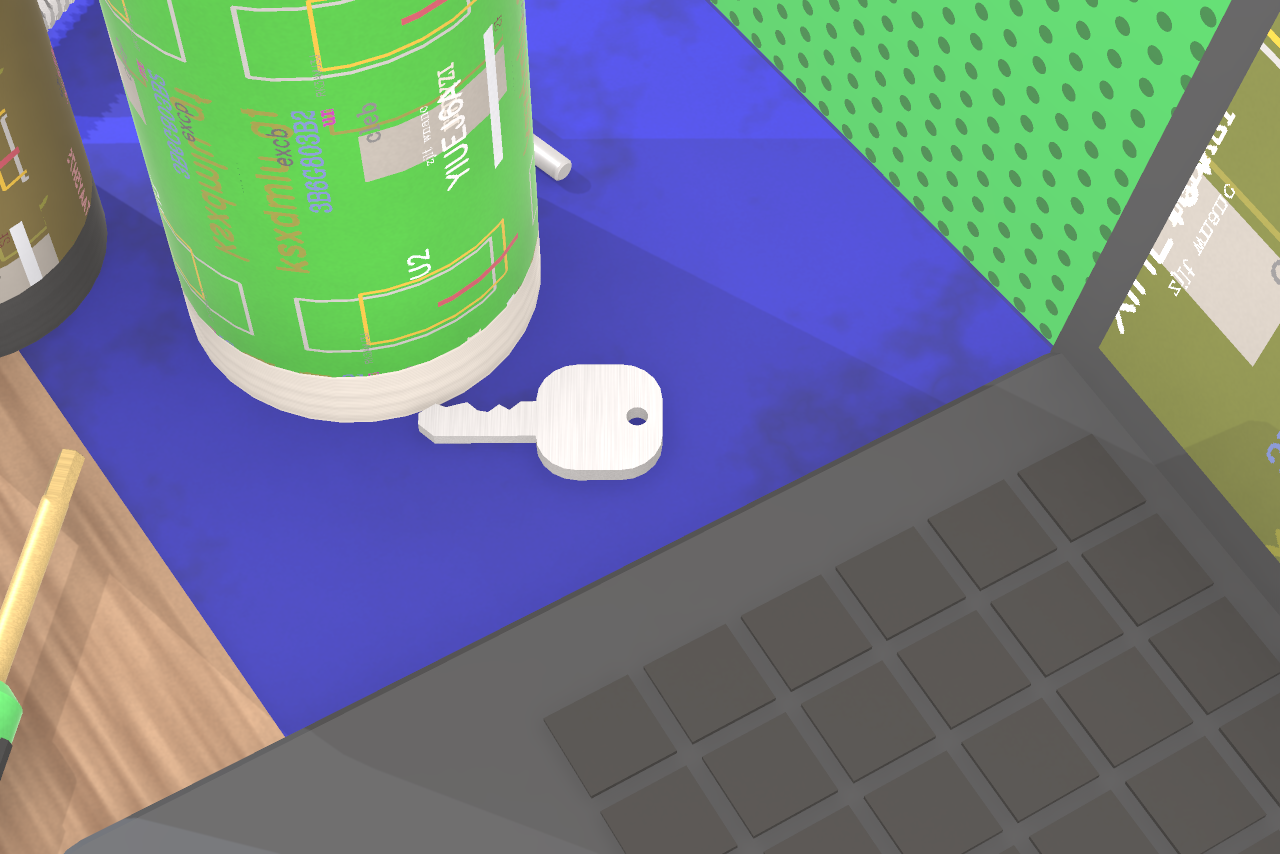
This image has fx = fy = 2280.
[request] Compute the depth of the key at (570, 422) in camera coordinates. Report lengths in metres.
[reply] 0.419
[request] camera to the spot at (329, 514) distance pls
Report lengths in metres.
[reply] 0.412
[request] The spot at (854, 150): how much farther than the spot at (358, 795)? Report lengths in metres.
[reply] 0.090
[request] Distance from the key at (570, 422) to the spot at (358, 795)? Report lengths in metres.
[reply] 0.085
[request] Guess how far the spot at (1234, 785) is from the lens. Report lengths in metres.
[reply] 0.368
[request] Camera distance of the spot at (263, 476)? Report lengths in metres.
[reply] 0.417
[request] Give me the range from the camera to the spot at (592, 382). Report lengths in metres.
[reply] 0.424
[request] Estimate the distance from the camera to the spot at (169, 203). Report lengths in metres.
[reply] 0.389
